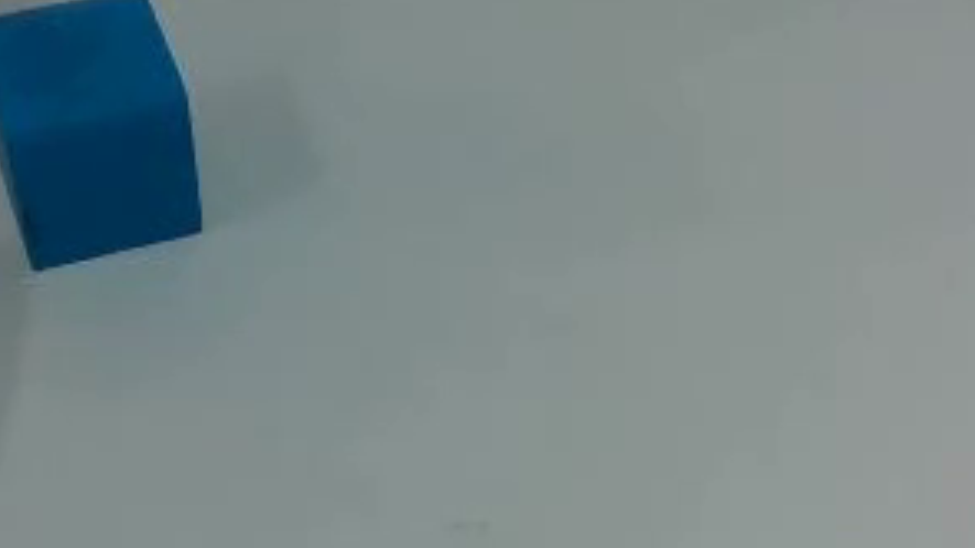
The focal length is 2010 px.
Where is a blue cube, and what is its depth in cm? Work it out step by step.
Pixel: (87, 127)
Edge pixels: (63, 4), (121, 248)
Apparent span = √((121 − 63)² + (248 − 4)²) = 251 px
Real span ≈ 6.6 cm
Distance from the camera = focal length × real span / apparent span = 2010 × 6.6 / 251 = 52.9 cm
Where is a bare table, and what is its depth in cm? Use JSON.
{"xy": [788, 430], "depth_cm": 50.3}
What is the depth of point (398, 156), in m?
0.57
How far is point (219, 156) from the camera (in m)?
0.57
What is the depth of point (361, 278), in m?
0.54
